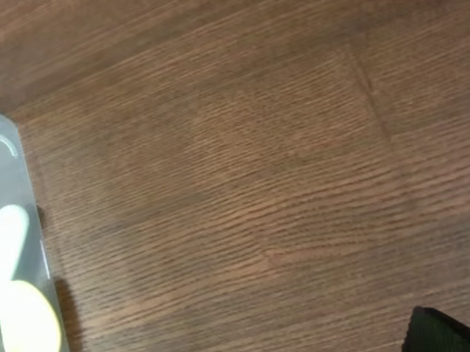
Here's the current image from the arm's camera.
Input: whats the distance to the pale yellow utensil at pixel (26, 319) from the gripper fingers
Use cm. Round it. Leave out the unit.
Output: 17
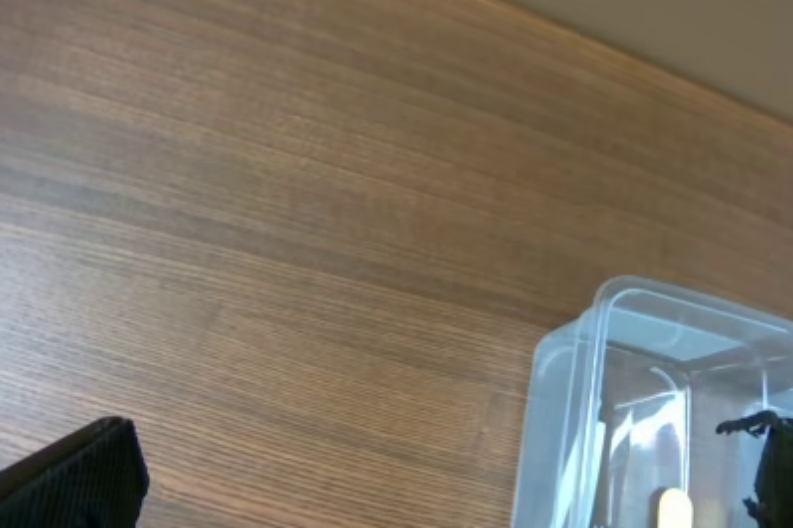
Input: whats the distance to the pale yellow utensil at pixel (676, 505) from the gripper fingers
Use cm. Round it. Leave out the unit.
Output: 35
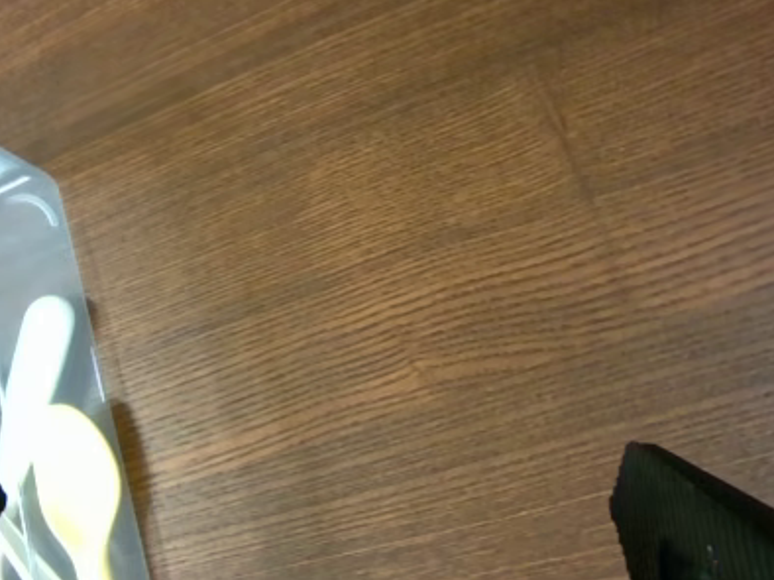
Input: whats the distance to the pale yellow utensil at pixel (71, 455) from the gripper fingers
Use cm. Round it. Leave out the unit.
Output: 17
